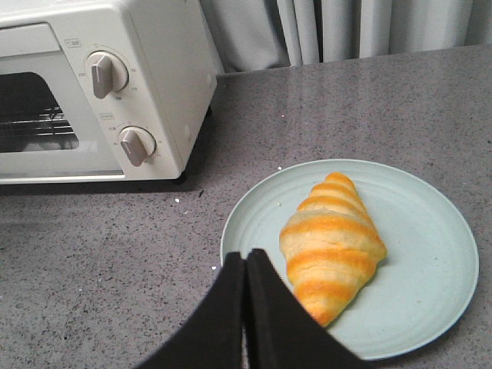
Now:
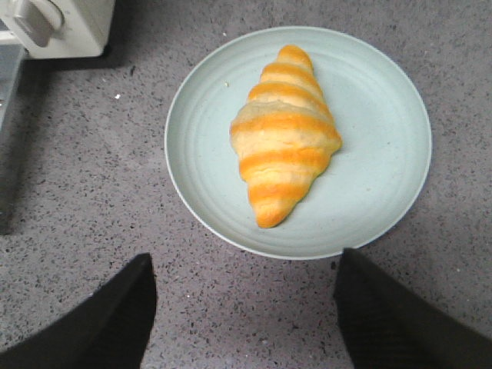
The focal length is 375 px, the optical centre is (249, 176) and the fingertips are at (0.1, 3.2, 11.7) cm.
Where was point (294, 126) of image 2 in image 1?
[337, 227]
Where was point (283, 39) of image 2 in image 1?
[329, 169]
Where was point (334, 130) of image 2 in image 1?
[378, 237]
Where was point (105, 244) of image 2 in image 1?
[154, 338]
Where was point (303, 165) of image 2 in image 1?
[348, 266]
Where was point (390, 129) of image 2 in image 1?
[436, 246]
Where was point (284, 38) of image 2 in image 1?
[330, 168]
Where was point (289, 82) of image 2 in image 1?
[333, 195]
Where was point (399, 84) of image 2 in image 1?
[440, 206]
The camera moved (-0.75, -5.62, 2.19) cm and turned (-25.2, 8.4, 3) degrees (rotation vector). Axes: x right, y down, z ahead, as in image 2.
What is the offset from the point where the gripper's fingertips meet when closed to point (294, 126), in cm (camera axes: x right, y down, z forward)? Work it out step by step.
Match in image 1: (337, 227)
Lens distortion: small
Corrected for the turn = (337, 227) rotated by (25.2, -8.4, -3) degrees = (280, 55)
Disparity in y = 55 − 126 = -71 px
Pixels from centre = 55 − 176 = -121 px
Depth = (focal length × move down − pixels from centre × move ahead) ÷ disparity = (375 × (-5.62) − (-121) × 2.19) ÷ (-71) = (-2107.5 − (-264.99)) ÷ (-71) = -1842.51 ÷ (-71) = 26.0 cm
Right of the camera = (x − centre x) × depth ÷ focal length = (294 − 249) × 26.0 ÷ 375 = 3.1 cm
Down from the camera = (y − centre y) × depth ÷ focal length = (126 − 176) × 26.0 ÷ 375 = -3.5 cm
From the fingertips = (right, down, depth) − fingertips = (3.1, -3.5, 26.0) − (0.1, 3.2, 11.7) = (3.0, -6.7, 14.3) cm
Would closing now pinch that exact spot? no
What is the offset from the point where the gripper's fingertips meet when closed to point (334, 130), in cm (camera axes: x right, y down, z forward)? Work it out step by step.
Match in image 1: (378, 237)
Lens distortion: small
Corrected for the turn = (378, 237) rotated by (25.2, -8.4, -3) degrees = (320, 64)
Disparity in y = 64 − 130 = -66 px
Pixels from centre = 64 − 176 = -112 px
Depth = (focal length × move down − pixels from centre × move ahead) ÷ disparity = (375 × (-5.62) − (-112) × 2.19) ÷ (-66) = (-2107.5 − (-245.28)) ÷ (-66) = -1862.22 ÷ (-66) = 28.2 cm
Right of the camera = (x − centre x) × depth ÷ focal length = (334 − 249) × 28.2 ÷ 375 = 6.4 cm
Down from the camera = (y − centre y) × depth ÷ focal length = (130 − 176) × 28.2 ÷ 375 = -3.5 cm
From the fingertips = (right, down, depth) − fingertips = (6.4, -3.5, 28.2) − (0.1, 3.2, 11.7) = (6.3, -6.7, 16.5) cm
Would closing now pinch that exact spot? no
